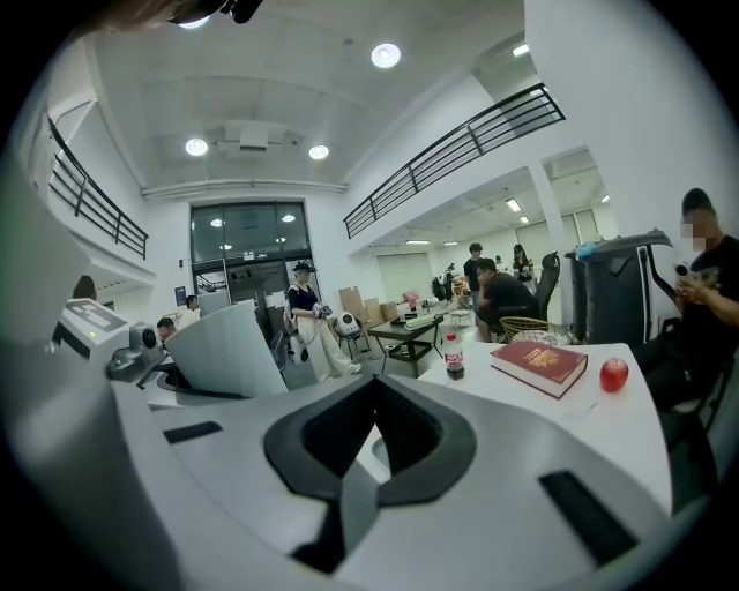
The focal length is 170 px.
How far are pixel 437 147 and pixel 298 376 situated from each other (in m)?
5.087

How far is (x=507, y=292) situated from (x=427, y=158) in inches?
125.97

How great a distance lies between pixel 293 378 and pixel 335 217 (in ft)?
16.421

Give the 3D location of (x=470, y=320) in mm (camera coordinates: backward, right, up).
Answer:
(-3462, 2121, -589)

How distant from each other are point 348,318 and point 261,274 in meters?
3.331

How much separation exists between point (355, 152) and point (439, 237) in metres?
3.963

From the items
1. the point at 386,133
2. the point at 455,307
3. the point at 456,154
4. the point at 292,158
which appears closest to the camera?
the point at 456,154

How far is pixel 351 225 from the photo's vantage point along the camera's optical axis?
5587mm

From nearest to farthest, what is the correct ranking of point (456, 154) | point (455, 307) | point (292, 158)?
point (456, 154), point (292, 158), point (455, 307)

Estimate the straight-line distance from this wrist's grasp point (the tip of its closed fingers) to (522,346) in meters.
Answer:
0.666

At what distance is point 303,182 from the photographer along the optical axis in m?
4.689

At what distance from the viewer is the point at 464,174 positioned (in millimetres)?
2436

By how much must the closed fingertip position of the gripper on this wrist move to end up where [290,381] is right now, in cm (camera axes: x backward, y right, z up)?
(-246.8, -135.8, -142.3)

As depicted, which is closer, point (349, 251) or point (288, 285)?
point (288, 285)

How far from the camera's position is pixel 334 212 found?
5608mm

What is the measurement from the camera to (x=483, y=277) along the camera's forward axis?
5.594 feet

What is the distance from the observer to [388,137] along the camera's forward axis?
368.5 centimetres

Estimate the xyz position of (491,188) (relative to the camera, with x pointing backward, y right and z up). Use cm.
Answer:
(-265.3, 226.5, 199.1)

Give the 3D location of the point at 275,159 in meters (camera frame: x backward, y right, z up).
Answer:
(-3.843, -2.735, 3.767)

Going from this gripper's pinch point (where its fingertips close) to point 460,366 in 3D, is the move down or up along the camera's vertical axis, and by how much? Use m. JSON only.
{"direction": "down", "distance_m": 0.190}

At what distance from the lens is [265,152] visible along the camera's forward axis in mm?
3414

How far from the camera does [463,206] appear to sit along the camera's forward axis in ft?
11.036

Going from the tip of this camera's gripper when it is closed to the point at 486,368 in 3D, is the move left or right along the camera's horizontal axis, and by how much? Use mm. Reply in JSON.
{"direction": "right", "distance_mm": 412}

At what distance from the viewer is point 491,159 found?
201.3 centimetres

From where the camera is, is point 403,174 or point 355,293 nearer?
point 403,174

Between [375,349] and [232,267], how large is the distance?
4.394 meters

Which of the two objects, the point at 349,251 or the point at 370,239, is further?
the point at 349,251
